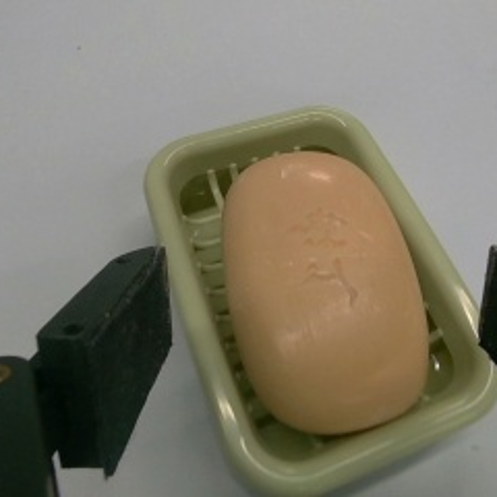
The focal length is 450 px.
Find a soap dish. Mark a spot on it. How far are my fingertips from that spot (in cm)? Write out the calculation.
Where the fingertips would meet: at (316, 278), depth ≈ 11.4 cm
Soap dish: at (295, 462), depth ≈ 11.5 cm
Ahead = object depth − fingertip depth = 11.5 − 11.4 = 0.1 cm
Right of the fingertips ≈ -0.5 cm
Down from the fingertips ≈ 4.7 cm
Total distance = √(ahead² + right² + down²) = √(0.1² + (-0.5)² + 4.7²) = 4.7 cm
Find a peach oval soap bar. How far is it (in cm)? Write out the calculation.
Pixel: (322, 280)
Edges: (287, 153), (357, 430)
Span in pixels = √((357 − 287)² + (430 − 153)²) = 286 px
Real span ≈ 8.6 cm
Depth = focal length × real span / span in pixels = 450 × 8.6 / 286 = 13.5 cm
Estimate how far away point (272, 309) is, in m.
0.12
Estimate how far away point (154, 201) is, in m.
0.15
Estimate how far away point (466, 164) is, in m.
0.21
